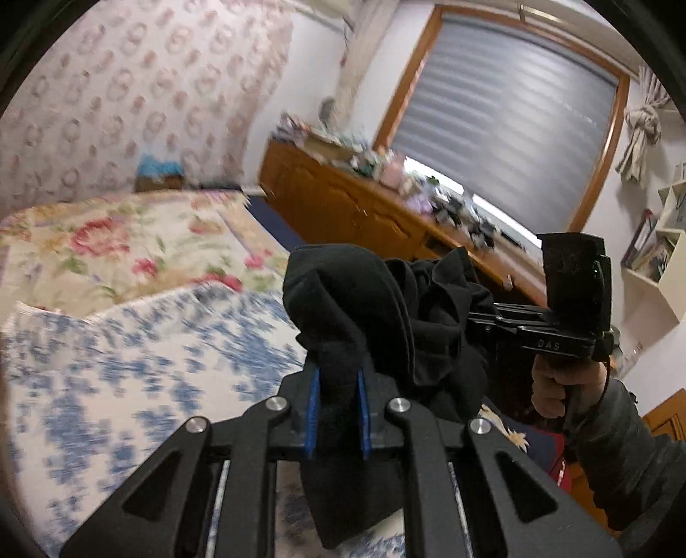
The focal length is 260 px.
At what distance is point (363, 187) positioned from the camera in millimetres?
1400

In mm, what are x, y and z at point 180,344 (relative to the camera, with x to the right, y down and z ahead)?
(-172, 63, 241)

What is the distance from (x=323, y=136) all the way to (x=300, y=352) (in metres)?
1.575

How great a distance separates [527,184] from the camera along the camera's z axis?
3.917 feet

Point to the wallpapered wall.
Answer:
(128,86)

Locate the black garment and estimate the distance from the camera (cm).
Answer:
(377, 309), 11.5 cm

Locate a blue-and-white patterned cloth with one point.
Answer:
[128, 386]

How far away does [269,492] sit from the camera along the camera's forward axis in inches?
1.91

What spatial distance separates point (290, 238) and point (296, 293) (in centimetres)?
104.5

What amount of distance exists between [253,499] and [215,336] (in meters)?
0.258

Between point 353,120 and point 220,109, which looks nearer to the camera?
point 220,109

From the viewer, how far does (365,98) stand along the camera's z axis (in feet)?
5.468

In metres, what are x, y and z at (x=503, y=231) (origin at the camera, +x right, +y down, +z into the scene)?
(0.932, -0.311, 1.290)

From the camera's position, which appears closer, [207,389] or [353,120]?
[207,389]

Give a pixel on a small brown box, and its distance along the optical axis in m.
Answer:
(158,180), 1.255 m

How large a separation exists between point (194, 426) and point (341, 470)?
0.256 ft

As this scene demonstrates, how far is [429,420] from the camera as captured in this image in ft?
0.230

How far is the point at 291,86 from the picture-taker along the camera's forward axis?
1.635m

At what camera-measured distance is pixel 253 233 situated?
102.9cm

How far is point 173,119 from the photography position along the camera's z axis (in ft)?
4.000

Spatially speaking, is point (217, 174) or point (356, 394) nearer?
point (356, 394)

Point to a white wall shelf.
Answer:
(674, 280)

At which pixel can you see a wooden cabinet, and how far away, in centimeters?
(343,201), 150.5 centimeters
